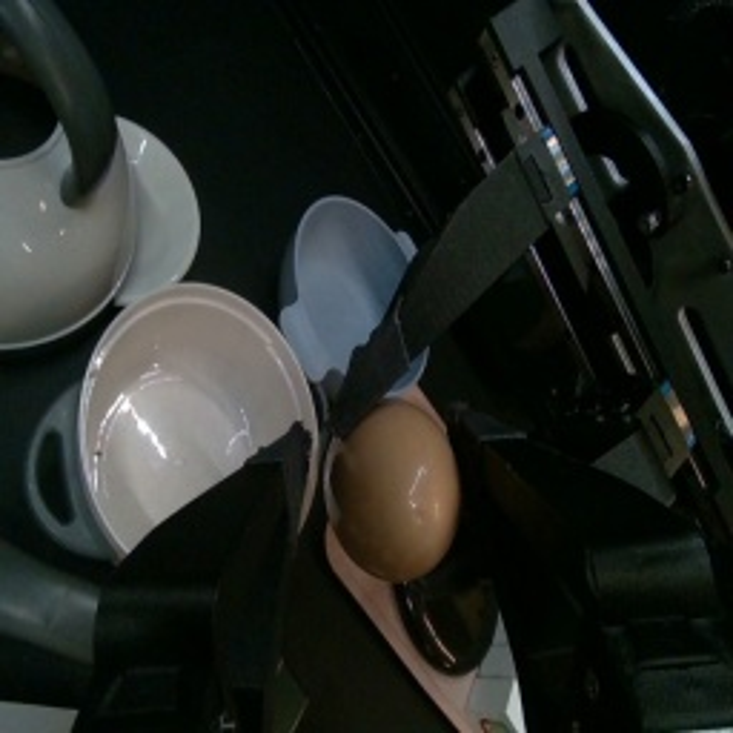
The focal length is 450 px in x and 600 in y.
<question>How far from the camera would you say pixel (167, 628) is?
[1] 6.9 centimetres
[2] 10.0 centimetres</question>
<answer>1</answer>
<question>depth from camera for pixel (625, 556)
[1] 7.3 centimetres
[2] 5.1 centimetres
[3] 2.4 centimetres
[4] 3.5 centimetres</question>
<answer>1</answer>
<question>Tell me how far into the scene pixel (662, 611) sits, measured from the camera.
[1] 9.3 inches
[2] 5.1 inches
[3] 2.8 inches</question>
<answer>3</answer>
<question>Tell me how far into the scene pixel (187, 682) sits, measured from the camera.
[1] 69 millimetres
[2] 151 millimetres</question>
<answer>1</answer>
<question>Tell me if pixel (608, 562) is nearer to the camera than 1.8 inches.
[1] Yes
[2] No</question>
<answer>2</answer>
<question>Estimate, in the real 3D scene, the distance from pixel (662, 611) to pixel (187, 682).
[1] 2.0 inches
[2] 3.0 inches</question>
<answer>2</answer>
